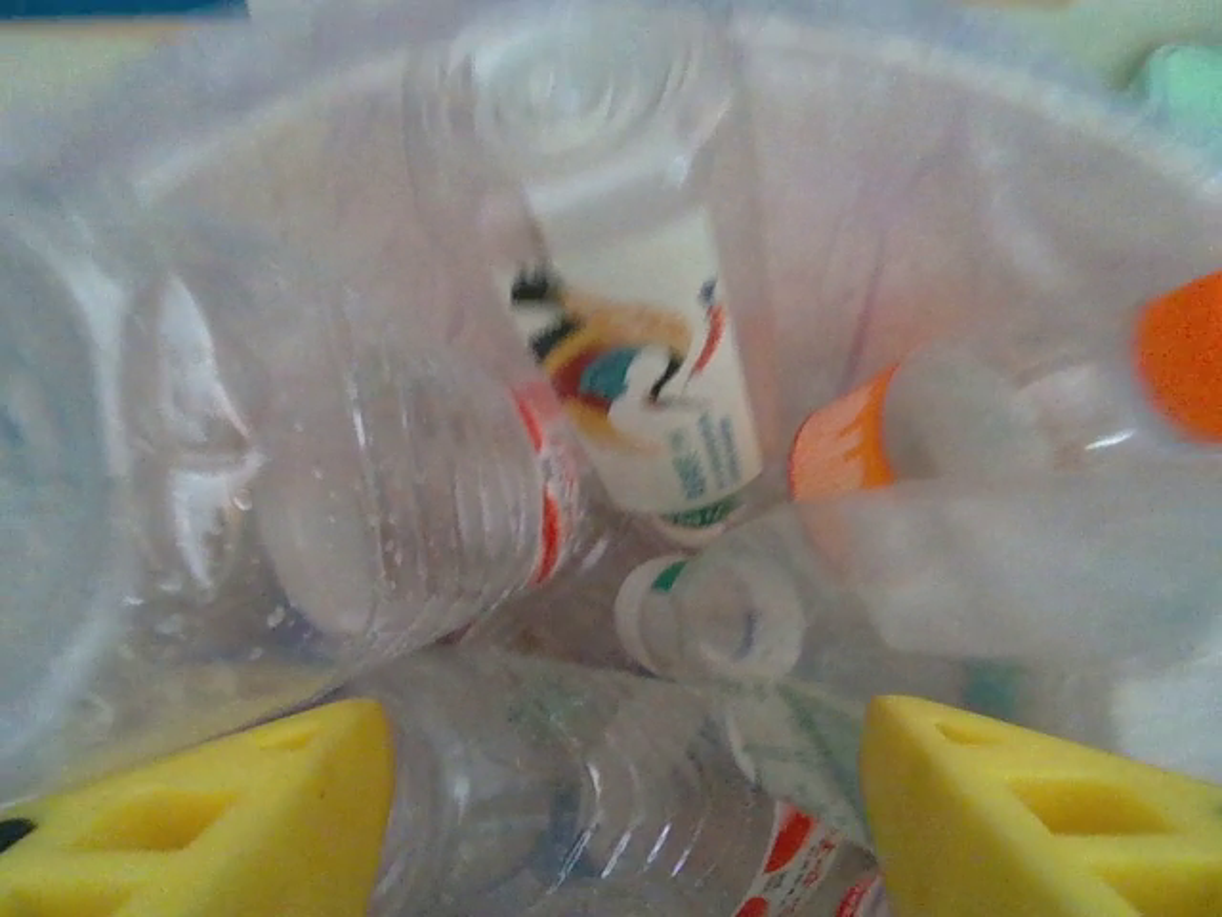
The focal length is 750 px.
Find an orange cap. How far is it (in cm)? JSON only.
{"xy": [1177, 354], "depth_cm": 13.5}
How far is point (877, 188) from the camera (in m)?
0.191
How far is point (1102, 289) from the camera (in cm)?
17.4
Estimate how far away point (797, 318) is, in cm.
23.4
